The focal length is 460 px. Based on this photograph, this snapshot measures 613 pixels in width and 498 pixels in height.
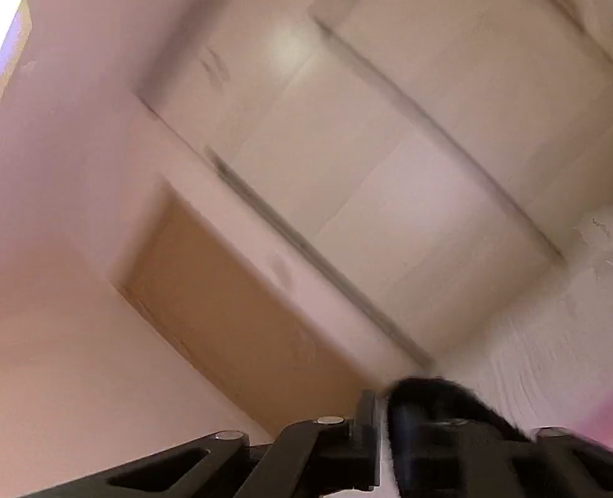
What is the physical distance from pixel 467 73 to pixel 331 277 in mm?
1187

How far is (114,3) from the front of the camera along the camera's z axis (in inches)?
71.01

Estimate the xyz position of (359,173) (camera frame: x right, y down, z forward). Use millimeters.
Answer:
(239, -352, 2131)

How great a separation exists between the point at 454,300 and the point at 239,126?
1.361 meters

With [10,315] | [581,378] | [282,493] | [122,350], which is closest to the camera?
[282,493]

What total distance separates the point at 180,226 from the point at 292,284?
0.721 meters

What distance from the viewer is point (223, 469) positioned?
77 millimetres

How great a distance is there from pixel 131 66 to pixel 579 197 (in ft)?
7.506

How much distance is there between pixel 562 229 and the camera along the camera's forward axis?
73.40 inches

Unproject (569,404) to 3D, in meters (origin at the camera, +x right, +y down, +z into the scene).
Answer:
(0.492, 0.290, 0.737)

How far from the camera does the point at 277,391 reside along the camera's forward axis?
2691 mm

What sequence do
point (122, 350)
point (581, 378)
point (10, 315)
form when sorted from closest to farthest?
point (581, 378) < point (10, 315) < point (122, 350)

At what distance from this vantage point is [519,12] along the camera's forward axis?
65.17 inches

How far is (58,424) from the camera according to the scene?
6.680 feet

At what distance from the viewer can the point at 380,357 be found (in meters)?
2.372

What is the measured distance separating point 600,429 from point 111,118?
2595 millimetres

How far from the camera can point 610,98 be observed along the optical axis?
1621 millimetres

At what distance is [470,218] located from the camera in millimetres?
2009

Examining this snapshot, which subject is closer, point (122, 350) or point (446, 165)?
point (446, 165)

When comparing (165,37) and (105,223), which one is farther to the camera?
(105,223)

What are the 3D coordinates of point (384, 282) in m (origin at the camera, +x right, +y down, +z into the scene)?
(0.381, 0.165, 2.253)

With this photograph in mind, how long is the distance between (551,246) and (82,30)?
7.762ft

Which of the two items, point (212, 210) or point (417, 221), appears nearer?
point (417, 221)
